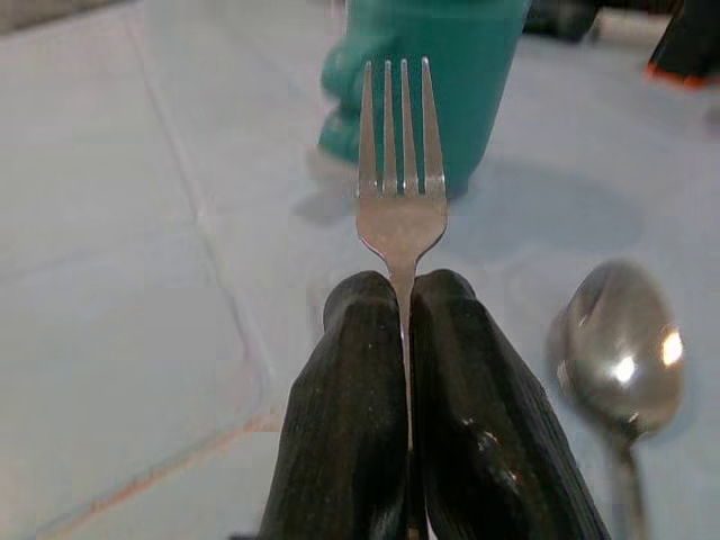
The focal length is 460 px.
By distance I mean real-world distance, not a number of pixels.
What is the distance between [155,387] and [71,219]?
0.105 metres

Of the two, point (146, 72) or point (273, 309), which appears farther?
point (146, 72)

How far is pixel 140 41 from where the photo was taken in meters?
0.402

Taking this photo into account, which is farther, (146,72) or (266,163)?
(146,72)

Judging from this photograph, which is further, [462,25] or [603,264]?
[603,264]

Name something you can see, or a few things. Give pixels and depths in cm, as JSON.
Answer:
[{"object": "silver fork", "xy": [402, 225], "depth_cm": 11.5}]

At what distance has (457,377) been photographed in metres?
0.063

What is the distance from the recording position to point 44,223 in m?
0.196

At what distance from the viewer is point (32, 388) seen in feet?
0.448

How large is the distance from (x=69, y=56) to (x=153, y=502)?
374 mm

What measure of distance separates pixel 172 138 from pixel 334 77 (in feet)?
0.454

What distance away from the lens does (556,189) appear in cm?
25.0

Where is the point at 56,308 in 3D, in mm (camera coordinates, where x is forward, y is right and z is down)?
(161, -109, 16)

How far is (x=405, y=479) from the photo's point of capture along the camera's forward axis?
64 mm

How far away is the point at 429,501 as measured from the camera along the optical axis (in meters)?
0.068

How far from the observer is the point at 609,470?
12.8 cm

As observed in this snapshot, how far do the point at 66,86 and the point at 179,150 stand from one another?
0.130 m

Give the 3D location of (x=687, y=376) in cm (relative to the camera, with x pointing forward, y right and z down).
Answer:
(15.7, 11.4, 3.9)
